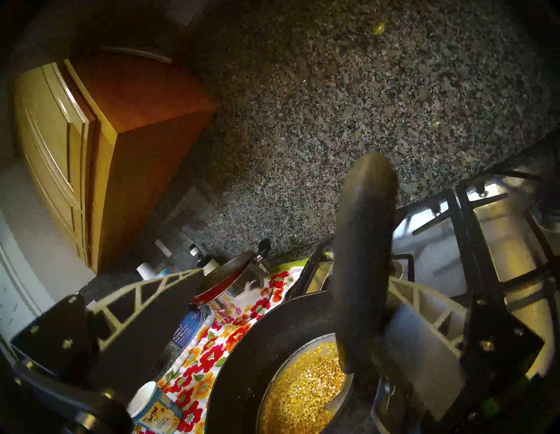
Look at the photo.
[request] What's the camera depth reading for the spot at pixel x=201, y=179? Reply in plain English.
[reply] The estimated depth of the spot at pixel x=201, y=179 from the camera is 701 mm.
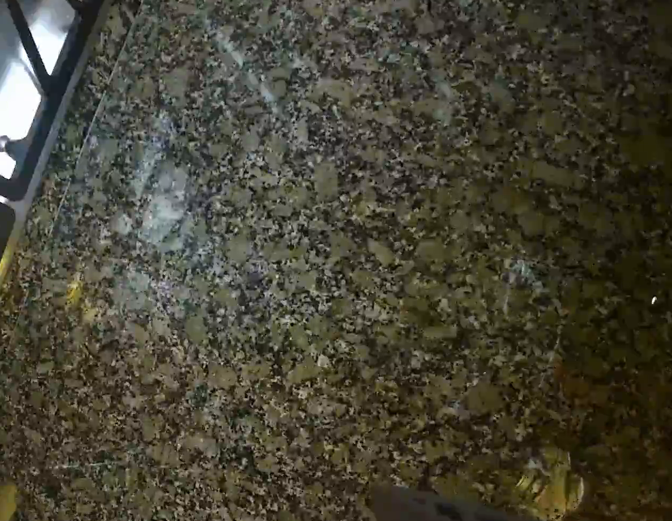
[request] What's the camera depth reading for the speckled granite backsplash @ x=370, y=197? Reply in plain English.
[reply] The estimated depth of the speckled granite backsplash @ x=370, y=197 from the camera is 373 mm.
